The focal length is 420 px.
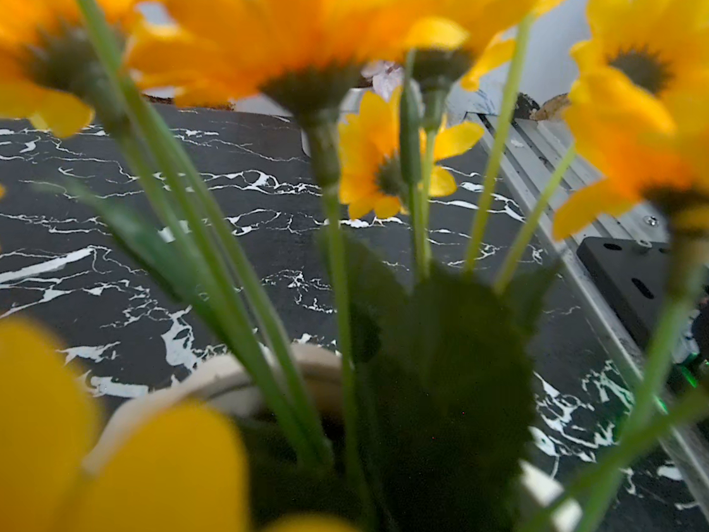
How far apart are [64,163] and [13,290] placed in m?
0.123

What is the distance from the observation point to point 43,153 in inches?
11.03

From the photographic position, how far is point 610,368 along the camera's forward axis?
0.741 feet

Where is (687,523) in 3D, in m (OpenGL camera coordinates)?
(0.121, -0.089, -0.176)

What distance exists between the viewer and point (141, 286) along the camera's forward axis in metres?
0.207

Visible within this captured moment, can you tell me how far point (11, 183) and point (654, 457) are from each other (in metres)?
0.372

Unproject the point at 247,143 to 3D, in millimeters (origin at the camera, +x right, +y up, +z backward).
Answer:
(-90, 94, -337)

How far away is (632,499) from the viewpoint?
0.586ft

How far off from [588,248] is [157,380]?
0.258 metres

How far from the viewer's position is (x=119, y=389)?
0.166 m

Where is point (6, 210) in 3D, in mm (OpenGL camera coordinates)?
(-209, 31, -230)

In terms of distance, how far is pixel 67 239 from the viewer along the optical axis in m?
0.221

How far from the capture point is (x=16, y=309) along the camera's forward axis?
183mm

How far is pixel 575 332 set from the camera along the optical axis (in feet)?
0.790

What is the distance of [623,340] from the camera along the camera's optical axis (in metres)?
0.243
